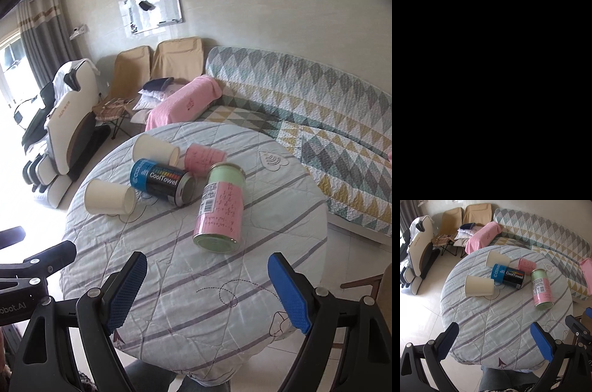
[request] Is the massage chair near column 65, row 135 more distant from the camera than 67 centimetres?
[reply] Yes.
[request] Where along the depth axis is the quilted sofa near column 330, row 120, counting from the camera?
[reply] About 90.9 centimetres.
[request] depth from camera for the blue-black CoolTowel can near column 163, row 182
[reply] About 30.9 centimetres.
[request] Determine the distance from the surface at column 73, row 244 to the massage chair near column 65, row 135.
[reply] About 167.8 centimetres.
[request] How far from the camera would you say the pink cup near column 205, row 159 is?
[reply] About 33.1 centimetres.
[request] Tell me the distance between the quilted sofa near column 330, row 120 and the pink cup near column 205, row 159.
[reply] About 112.1 centimetres.
